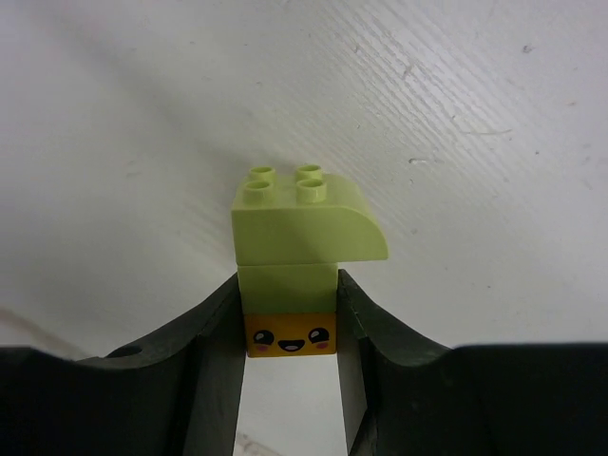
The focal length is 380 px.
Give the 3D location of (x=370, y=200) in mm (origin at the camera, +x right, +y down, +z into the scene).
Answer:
(29, -13, 170)

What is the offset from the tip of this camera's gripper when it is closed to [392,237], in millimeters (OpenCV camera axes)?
(46, -16, 28)

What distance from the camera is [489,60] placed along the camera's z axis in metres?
0.153

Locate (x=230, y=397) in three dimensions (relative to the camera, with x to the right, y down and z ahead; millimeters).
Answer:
(-21, 47, 106)

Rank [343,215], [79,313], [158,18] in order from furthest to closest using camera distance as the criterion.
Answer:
[79,313], [158,18], [343,215]

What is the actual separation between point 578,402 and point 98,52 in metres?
0.172

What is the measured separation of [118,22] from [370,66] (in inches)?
3.86

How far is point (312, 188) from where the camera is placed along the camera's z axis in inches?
4.47

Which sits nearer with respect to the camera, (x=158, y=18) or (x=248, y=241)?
(x=248, y=241)

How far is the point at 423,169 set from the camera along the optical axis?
0.167m

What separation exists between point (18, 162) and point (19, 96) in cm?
2.7

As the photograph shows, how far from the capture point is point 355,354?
7.9cm

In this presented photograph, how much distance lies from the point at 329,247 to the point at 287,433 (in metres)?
0.148

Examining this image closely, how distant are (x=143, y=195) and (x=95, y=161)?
2.3cm

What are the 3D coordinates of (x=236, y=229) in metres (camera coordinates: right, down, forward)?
(-0.021, 0.000, 0.112)

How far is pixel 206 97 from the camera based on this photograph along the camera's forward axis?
150mm

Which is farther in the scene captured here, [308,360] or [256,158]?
[308,360]

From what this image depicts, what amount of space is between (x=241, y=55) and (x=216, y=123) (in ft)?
0.092

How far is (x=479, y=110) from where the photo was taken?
160 millimetres

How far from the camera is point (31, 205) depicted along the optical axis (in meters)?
0.160

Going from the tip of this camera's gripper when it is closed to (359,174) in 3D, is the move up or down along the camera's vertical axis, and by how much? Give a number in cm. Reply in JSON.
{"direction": "up", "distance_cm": 4.4}

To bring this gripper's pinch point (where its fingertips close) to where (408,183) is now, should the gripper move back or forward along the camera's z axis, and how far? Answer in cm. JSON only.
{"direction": "forward", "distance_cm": 1.9}

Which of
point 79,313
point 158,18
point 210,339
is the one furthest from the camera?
point 79,313

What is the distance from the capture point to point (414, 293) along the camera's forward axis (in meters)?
0.188

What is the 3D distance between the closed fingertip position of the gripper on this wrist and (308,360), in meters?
0.068

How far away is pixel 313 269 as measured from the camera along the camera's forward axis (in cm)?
12.0
